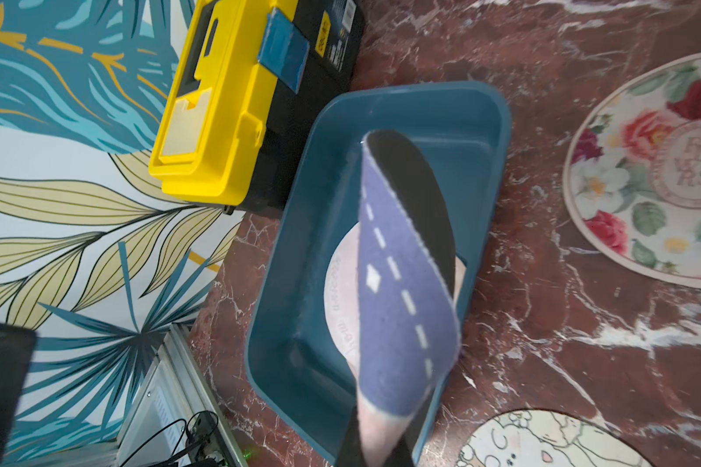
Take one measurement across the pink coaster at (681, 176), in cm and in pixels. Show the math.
Real span ≈ 17.5 cm
Edges: (681, 59), (681, 284)
Span in pixels = 284 - 59 = 225 px
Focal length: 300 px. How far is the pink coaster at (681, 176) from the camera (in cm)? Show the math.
Depth = focal length × real span / span in pixels = 300 × 17.5 / 225 = 23.3 cm
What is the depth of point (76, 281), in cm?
47.9
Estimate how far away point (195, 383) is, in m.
0.54
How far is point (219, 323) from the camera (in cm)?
53.6
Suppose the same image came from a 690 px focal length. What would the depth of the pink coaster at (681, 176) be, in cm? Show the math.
Depth = focal length × real span / span in pixels = 690 × 17.5 / 225 = 53.7 cm
